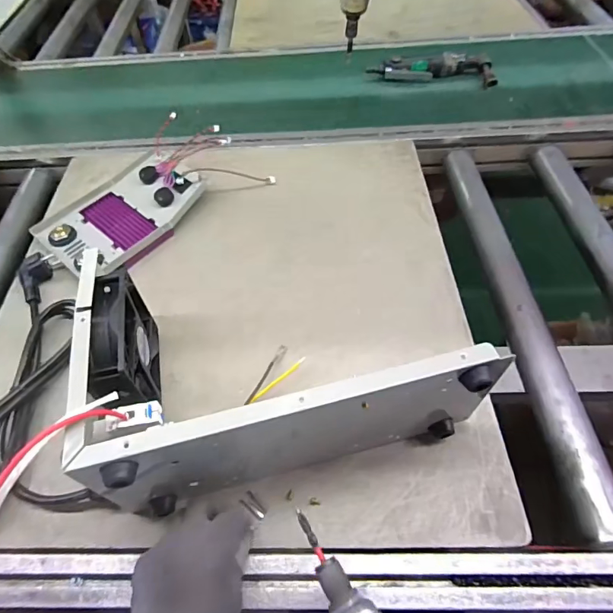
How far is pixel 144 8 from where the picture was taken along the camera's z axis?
1.879 meters

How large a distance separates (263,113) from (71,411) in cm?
69.3

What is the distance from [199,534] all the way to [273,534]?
86mm

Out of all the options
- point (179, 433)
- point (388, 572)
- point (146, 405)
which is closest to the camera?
point (179, 433)

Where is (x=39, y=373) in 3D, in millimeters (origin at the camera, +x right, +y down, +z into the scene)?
(-311, 76, 491)

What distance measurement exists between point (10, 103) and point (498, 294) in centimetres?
108.2

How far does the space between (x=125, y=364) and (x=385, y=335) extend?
29.8cm

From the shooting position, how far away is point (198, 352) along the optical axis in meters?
0.530

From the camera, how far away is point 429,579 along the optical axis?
410 millimetres

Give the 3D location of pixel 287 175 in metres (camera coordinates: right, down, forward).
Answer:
(-0.033, -0.213, 0.685)

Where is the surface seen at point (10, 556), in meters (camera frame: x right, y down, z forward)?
(-0.282, 0.235, 0.411)

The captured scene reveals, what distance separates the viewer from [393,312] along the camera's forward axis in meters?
0.550

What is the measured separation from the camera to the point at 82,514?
1.418 feet

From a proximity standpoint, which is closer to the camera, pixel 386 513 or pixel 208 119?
pixel 386 513

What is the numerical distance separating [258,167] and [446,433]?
47.6 centimetres

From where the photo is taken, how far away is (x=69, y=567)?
40.0cm

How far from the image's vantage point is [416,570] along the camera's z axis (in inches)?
15.98

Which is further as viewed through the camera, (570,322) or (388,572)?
(570,322)

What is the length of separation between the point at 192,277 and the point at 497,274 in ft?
1.374

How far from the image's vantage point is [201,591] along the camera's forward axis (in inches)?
13.28

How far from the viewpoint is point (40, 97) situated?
94.9cm

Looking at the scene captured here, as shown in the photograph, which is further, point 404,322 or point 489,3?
point 489,3

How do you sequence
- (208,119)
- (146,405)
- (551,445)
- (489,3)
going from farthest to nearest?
(489,3), (208,119), (551,445), (146,405)
